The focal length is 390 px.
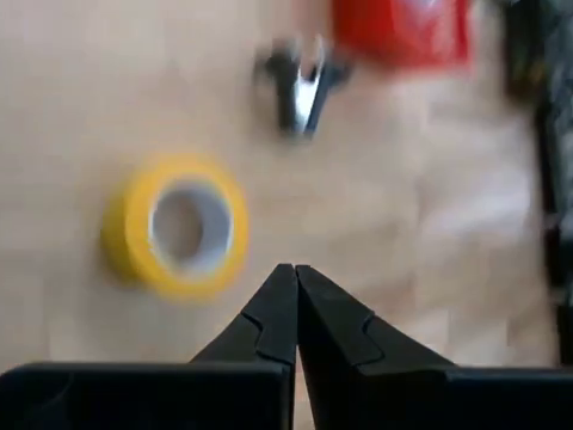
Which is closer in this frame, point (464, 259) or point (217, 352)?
point (217, 352)

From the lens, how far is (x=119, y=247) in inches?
6.39

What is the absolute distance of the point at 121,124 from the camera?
0.594 ft

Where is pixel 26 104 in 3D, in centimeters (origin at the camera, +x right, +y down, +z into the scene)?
(-10.9, -4.6, 15.3)

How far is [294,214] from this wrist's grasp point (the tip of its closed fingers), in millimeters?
153

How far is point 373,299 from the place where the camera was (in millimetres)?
319

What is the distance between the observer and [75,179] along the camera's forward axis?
164mm

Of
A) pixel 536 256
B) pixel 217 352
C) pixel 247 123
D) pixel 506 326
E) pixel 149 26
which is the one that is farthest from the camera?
pixel 536 256

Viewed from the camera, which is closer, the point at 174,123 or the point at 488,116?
the point at 174,123

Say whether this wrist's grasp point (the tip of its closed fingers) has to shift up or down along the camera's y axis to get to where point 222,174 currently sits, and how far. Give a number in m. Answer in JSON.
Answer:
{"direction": "up", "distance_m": 0.040}

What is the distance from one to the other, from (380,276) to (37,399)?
0.313 metres

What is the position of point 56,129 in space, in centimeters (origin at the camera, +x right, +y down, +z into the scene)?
(-10.0, -3.7, 16.0)

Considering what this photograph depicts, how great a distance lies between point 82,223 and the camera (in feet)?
0.540

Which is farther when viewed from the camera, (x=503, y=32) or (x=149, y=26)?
(x=503, y=32)

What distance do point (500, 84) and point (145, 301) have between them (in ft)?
1.946

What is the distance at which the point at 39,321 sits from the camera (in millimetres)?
149

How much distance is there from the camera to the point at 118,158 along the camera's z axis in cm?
17.9

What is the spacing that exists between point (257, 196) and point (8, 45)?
0.143 metres

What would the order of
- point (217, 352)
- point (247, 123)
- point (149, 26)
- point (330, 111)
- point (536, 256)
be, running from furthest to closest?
1. point (536, 256)
2. point (330, 111)
3. point (247, 123)
4. point (149, 26)
5. point (217, 352)

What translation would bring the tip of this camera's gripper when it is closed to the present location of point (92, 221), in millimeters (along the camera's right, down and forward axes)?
(-89, -17, 58)

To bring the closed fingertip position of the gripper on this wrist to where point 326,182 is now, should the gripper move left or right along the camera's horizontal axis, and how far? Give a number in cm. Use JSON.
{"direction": "right", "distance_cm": 2.7}

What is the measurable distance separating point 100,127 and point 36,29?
0.047m

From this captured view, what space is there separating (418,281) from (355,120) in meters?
0.165

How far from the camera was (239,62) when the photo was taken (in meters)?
0.238

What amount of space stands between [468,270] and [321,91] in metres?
0.307

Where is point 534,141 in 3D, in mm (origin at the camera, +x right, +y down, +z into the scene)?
(395, -117, 648)

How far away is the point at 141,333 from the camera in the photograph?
18.0 cm
